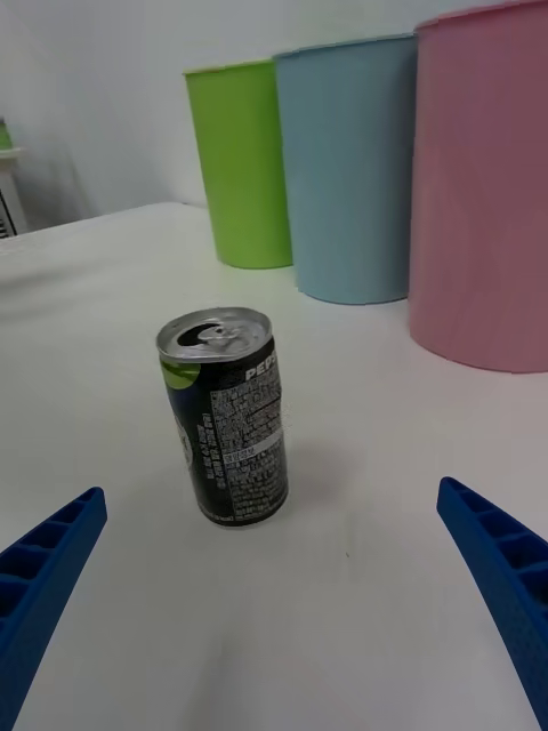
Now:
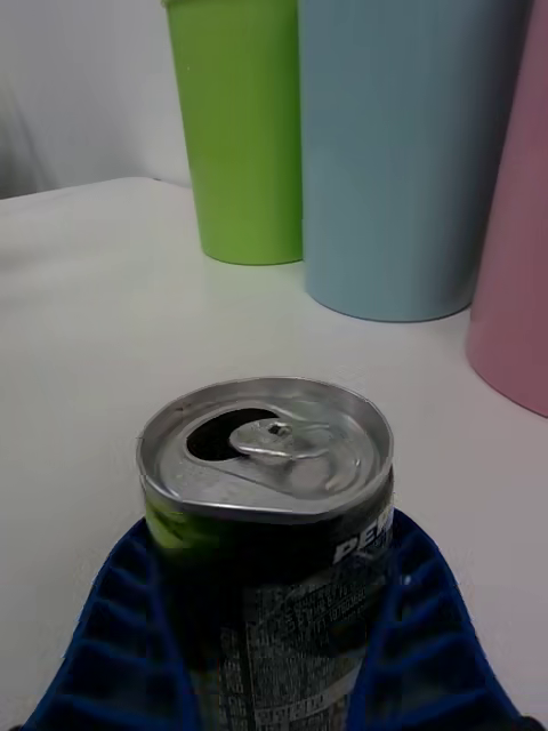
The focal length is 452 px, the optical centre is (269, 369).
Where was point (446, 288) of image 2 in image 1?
[396, 277]
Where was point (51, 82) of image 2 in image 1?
[95, 125]
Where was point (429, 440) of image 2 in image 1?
[363, 376]
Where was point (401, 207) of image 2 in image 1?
[354, 217]
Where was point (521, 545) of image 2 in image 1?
[406, 429]
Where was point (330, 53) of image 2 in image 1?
[296, 112]
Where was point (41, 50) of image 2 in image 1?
[87, 99]
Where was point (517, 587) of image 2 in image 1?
[396, 449]
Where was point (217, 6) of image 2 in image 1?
[222, 78]
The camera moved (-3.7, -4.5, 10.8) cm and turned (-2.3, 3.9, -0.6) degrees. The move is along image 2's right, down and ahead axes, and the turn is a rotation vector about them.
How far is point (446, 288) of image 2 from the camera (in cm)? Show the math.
In image 1: (396, 277)
Lens distortion: small
Corrected for the turn = (396, 277) rotated by (2.3, -3.9, 0.6) degrees = (365, 261)
Shift in x = 365 − 446 = -81 px
Pixels from centre = 365 − 269 = 96 px
Depth = (focal length × move right − pixels from centre × move ahead) ÷ shift = (452 × (-3.7) − 96 × 10.8) ÷ (-81) = (-1672.4 − 1036.8) ÷ (-81) = -2709.2 ÷ (-81) = 33.4 cm
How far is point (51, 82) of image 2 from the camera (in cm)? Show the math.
In image 1: (95, 125)
Lens distortion: small
Corrected for the turn = (95, 125) rotated by (2.3, -3.9, 0.6) degrees = (57, 91)
Shift in y = 91 − 82 = 9 px, too small to triangulate
Depth ≈ 103.9 cm
